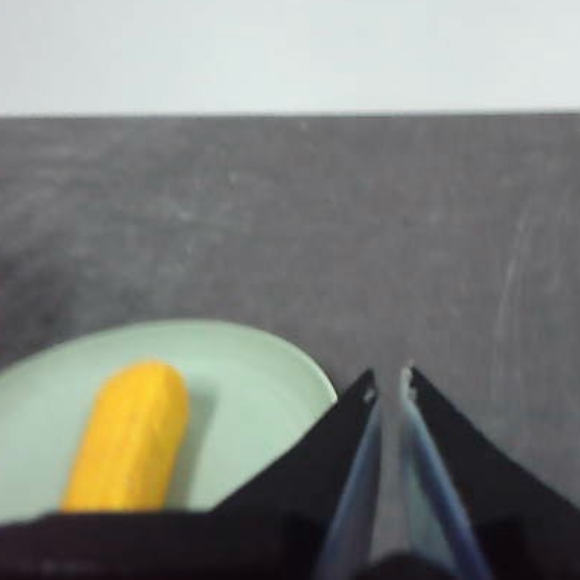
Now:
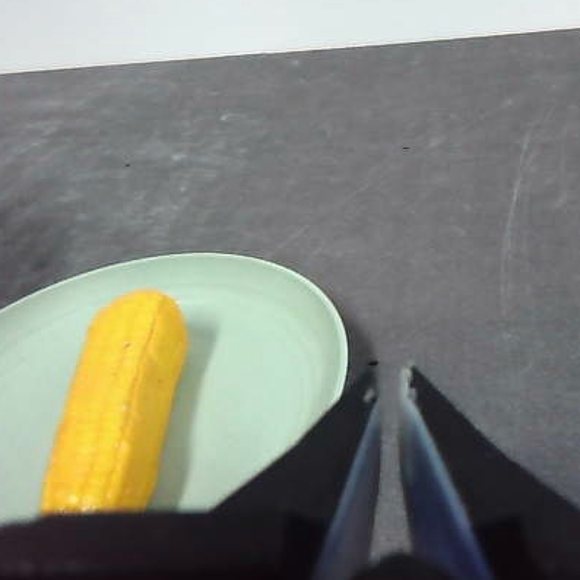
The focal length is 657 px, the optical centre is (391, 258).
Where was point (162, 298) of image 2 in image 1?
[167, 369]
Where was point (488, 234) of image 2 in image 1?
[482, 316]
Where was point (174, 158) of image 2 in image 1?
[182, 217]
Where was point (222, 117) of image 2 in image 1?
[231, 178]
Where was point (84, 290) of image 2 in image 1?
[91, 351]
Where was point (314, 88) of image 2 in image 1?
[321, 154]
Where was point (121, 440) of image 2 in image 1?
hidden
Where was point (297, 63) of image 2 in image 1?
[305, 127]
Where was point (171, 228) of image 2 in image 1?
[177, 290]
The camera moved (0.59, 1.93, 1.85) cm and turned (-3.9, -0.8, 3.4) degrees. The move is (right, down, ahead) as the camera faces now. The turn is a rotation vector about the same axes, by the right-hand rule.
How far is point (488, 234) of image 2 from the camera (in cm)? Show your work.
In image 1: (482, 316)
Lens distortion: small
Corrected for the turn = (482, 316) rotated by (3.9, 0.8, -3.4) degrees = (493, 265)
Shift in y = 265 - 234 = 31 px
Pixels from centre = 265 - 258 = 7 px
Depth = (focal length * move down - pixels from centre * move ahead) / shift = (657 * 1.93 - 7 * 1.85) / 31 = (1268.01 - 12.95) / 31 = 1255.06 / 31 = 40.5 cm
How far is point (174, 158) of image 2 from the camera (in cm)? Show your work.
In image 1: (182, 217)
Lens distortion: small
Corrected for the turn = (182, 217) rotated by (3.9, 0.8, -3.4) degrees = (187, 184)
Shift in y = 184 - 158 = 26 px
Pixels from centre = 184 - 258 = -74 px
Depth = (focal length * move down - pixels from centre * move ahead) / shift = (657 * 1.93 - (-74) * 1.85) / 26 = (1268.01 - (-136.9)) / 26 = 1404.91 / 26 = 54.0 cm
